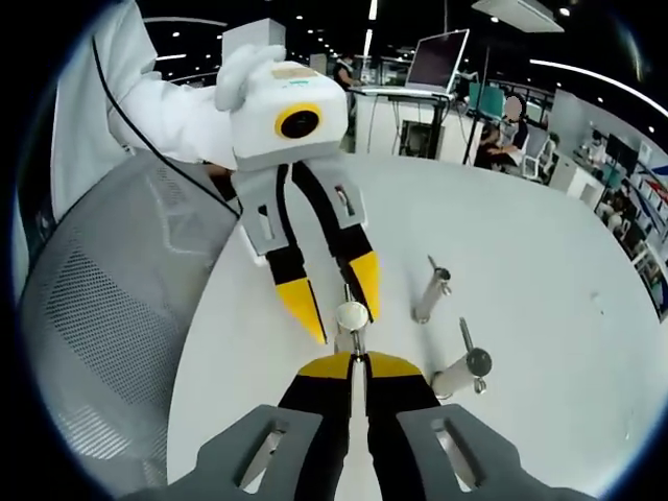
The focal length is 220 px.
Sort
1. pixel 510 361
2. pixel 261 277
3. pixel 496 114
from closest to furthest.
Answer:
pixel 510 361, pixel 261 277, pixel 496 114

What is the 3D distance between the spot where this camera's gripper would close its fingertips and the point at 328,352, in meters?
0.05

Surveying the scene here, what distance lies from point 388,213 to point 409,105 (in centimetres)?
176.7

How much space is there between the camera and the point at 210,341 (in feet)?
0.55

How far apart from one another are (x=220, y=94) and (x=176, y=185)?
18.7 centimetres

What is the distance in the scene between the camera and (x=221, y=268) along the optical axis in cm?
23.1

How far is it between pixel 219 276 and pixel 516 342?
333 mm

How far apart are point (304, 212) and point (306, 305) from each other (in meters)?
0.21

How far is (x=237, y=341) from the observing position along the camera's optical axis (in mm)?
171

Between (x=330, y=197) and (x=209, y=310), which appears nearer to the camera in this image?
(x=330, y=197)

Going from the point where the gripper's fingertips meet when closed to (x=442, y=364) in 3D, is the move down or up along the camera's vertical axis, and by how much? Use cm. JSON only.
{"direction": "down", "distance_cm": 3.2}

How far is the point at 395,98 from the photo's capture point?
0.56 m

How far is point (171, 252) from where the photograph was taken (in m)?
0.20

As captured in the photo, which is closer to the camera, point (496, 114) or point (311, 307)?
point (311, 307)

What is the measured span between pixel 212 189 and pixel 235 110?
20.4cm

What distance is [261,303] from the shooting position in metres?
0.20

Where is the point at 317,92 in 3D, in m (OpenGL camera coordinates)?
(-0.016, 0.086, -0.093)

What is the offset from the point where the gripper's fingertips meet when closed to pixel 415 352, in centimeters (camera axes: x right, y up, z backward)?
(5.4, -2.2, -4.6)

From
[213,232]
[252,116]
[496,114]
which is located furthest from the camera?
[496,114]

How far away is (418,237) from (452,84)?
509 millimetres

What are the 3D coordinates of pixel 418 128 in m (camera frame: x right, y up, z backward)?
(0.740, 1.336, -1.993)

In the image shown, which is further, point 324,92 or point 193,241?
point 193,241

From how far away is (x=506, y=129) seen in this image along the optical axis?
1499 mm

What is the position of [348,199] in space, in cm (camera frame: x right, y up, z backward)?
(0.0, 4.0, -15.6)

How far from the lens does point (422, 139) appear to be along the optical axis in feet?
6.83

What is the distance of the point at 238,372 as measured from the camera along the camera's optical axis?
151 millimetres

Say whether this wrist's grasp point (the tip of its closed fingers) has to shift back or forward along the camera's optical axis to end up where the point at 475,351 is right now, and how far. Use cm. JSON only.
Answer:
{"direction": "back", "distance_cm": 1.9}
